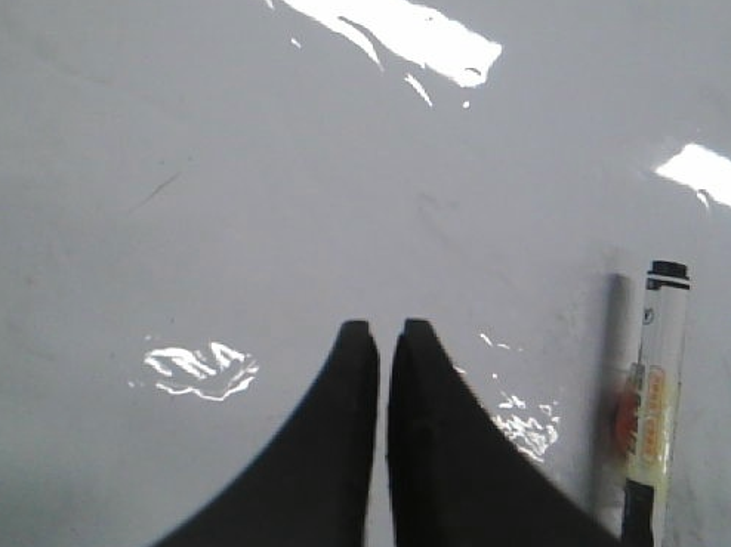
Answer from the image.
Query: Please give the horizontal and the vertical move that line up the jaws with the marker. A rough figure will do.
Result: right 11 cm and down 11 cm
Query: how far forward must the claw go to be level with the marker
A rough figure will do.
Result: 14 cm
